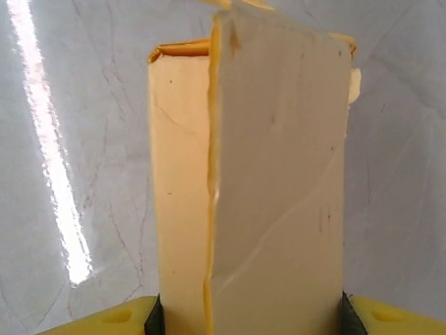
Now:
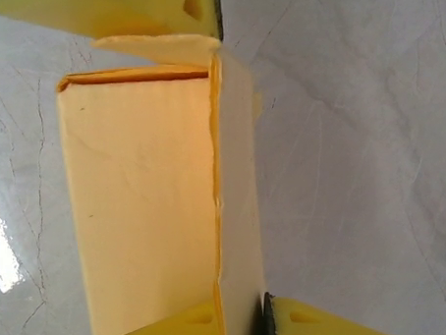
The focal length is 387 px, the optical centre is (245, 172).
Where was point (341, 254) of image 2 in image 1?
[443, 275]
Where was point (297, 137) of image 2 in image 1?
[405, 144]
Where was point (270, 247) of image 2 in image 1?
[367, 257]
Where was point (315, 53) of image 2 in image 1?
[432, 58]
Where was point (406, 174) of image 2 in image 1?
out of view
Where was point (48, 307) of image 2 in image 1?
[144, 291]
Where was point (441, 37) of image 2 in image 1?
out of view
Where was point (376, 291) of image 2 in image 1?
out of view
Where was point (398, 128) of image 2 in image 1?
out of view
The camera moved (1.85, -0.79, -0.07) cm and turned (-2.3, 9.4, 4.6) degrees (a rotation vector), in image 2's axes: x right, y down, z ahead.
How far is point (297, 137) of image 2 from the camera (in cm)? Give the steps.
In image 1: (405, 144)
Lens distortion: small
Without the rotation = (405, 144) rotated by (2.3, -9.4, -4.6) degrees = (332, 120)
Parallax in x = 332 − 297 = 35 px
Pixels from centre = 332 − 245 = 87 px
Depth = (focal length × move right − pixels from centre × move ahead) / parallax = (387 × 1.85 − 87 × (-0.07)) / 35 = (715.95 − (-6.09)) / 35 = 722.04 / 35 = 20.6 cm
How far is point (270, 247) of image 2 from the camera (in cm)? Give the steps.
In image 1: (367, 257)
Lens distortion: small
Without the rotation = (367, 257) rotated by (2.3, -9.4, -4.6) degrees = (305, 231)
Parallax in x = 305 − 270 = 35 px
Pixels from centre = 305 − 245 = 60 px
Depth = (focal length × move right − pixels from centre × move ahead) / parallax = (387 × 1.85 − 60 × (-0.07)) / 35 = (715.95 − (-4.2)) / 35 = 720.15 / 35 = 20.6 cm
